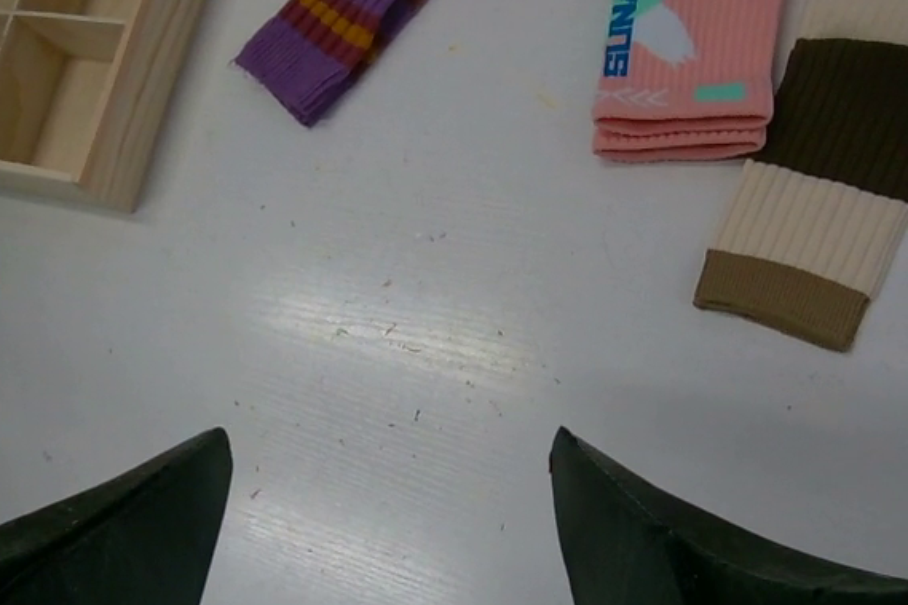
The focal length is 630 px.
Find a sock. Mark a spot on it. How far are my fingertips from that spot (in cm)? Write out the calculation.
Where the fingertips would meet: at (387, 448), depth: about 14.9 cm
Sock: at (686, 85), depth: about 30.7 cm
Forward = object depth - fingertip depth = 30.7 - 14.9 = 15.8 cm
Right of the fingertips: about 14.2 cm
Down from the fingertips: about -15.9 cm
Distance = sqrt(forward^2 + right^2 + down^2) = sqrt(15.8^2 + 14.2^2 + (-15.9)^2) = 26.5 cm
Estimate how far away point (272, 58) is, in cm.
39.9
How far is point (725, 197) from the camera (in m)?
0.313
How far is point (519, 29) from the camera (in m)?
0.365
